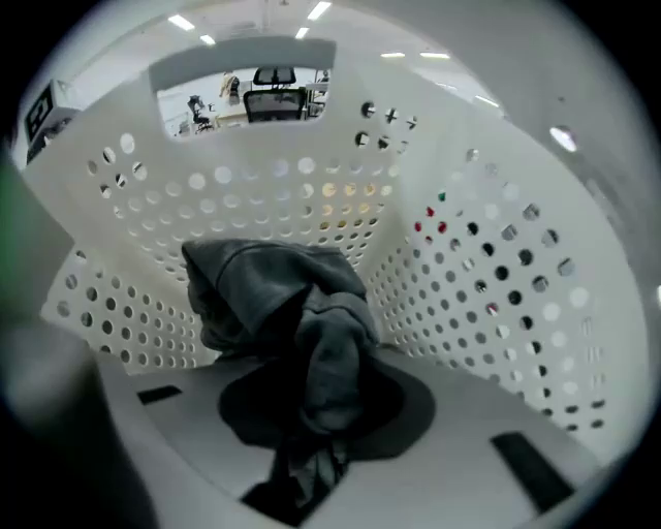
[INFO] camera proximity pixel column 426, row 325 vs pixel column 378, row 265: pixel column 426, row 325
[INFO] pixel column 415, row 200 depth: 10.9cm
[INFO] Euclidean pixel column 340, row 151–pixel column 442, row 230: 8.7cm
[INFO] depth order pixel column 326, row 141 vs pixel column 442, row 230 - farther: pixel column 442, row 230
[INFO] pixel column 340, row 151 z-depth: 7.5cm
